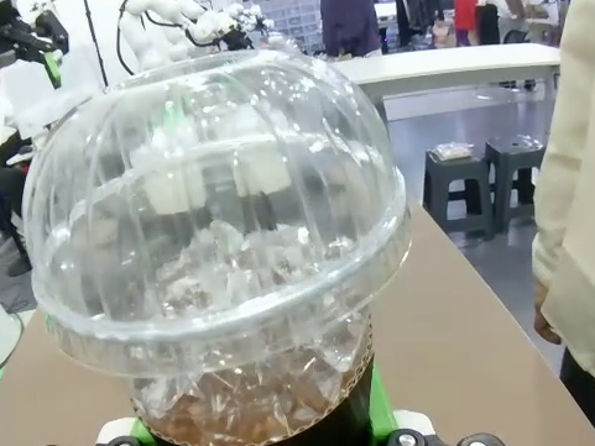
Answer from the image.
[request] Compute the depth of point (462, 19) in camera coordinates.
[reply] 492 centimetres
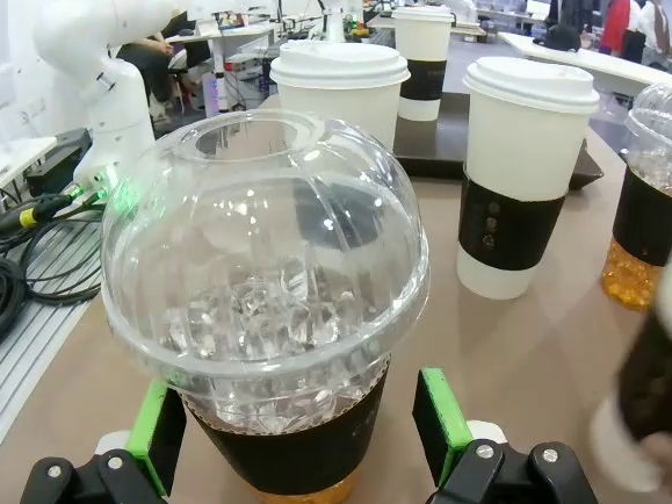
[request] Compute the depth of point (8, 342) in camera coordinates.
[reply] 44 centimetres
